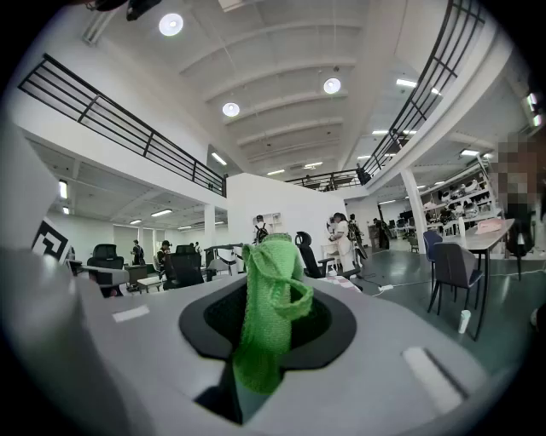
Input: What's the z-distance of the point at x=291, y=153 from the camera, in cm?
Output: 741.5 cm
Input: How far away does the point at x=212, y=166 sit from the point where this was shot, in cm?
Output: 638.0 cm
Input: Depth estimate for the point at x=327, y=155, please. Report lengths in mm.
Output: 7684 mm
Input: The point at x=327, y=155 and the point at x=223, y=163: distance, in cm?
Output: 650.1 cm
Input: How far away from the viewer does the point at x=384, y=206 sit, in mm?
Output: 6216 mm
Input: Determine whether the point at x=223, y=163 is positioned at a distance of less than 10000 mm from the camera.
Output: yes
